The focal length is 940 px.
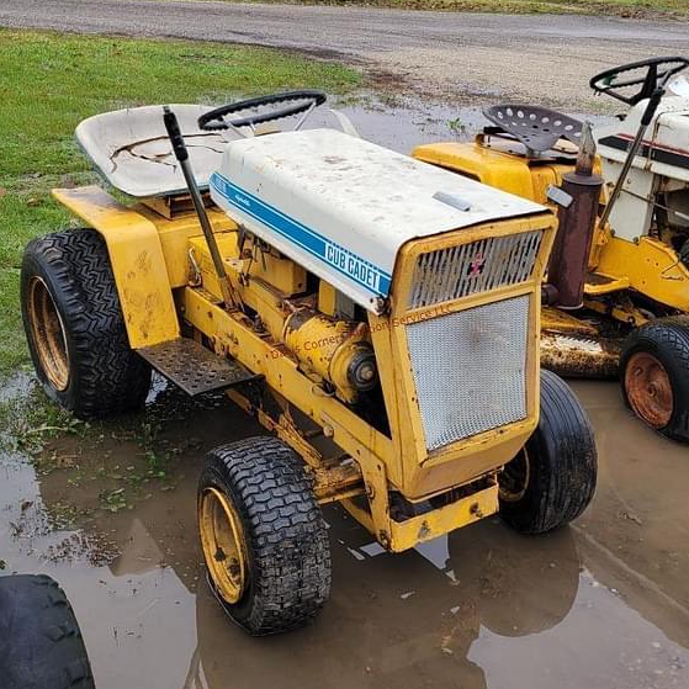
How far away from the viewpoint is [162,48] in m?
13.8

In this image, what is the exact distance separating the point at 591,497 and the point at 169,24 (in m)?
14.9

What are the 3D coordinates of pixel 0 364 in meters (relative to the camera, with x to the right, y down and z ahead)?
(-1.81, 0.10, 4.96)

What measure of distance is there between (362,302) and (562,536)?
155 cm

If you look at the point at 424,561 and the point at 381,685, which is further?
the point at 424,561

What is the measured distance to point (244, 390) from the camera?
4.13 meters

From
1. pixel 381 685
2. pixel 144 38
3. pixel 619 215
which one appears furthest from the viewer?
pixel 144 38

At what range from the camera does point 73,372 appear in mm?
4241

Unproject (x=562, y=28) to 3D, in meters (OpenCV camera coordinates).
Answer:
(4.45, -6.43, 18.96)

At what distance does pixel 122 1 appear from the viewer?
62.7ft

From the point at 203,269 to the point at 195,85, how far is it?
316 inches

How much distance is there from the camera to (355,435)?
3188 mm

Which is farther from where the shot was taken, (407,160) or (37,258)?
(37,258)

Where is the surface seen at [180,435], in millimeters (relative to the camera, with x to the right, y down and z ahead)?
(-766, 426, 4405)

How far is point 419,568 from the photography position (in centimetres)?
357

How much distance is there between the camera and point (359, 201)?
2988 millimetres

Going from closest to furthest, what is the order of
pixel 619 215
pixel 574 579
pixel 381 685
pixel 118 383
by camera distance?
pixel 381 685, pixel 574 579, pixel 118 383, pixel 619 215

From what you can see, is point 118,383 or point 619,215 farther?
point 619,215

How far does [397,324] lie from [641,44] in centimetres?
1567

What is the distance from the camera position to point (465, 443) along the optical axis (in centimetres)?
296

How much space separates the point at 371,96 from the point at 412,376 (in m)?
9.38

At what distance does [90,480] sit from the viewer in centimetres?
405

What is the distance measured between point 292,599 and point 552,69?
1253 centimetres
